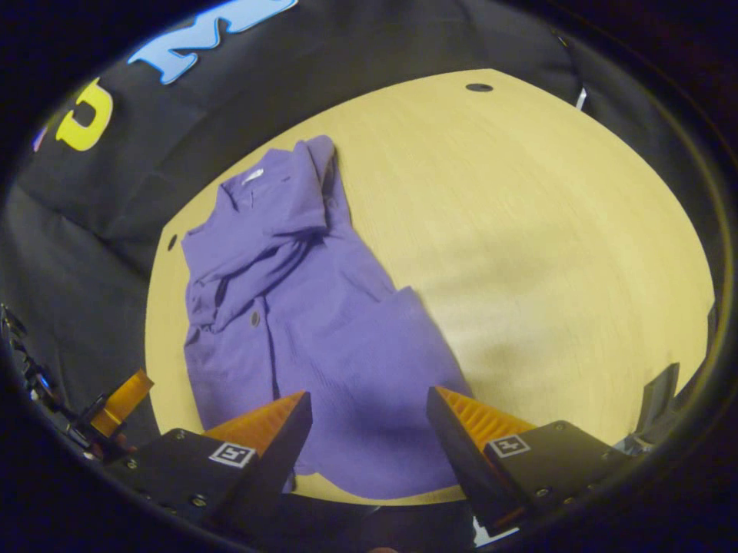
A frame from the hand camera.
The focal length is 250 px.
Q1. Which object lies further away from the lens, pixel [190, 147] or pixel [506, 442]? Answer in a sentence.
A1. Comparing pixel [190, 147] with pixel [506, 442], the object at greater depth is pixel [190, 147].

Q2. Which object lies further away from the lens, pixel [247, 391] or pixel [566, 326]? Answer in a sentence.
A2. Comparing pixel [247, 391] with pixel [566, 326], the object at greater depth is pixel [247, 391].

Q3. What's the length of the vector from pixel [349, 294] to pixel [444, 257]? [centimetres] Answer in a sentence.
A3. The vector from pixel [349, 294] to pixel [444, 257] has a length of 9 centimeters.

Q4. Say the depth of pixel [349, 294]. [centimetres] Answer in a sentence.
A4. The distance between the lens and pixel [349, 294] is 21 centimeters.

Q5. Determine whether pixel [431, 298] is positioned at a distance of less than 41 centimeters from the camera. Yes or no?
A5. yes

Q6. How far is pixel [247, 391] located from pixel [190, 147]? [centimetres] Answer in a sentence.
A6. The straight-line distance between pixel [247, 391] and pixel [190, 147] is 66 centimeters.

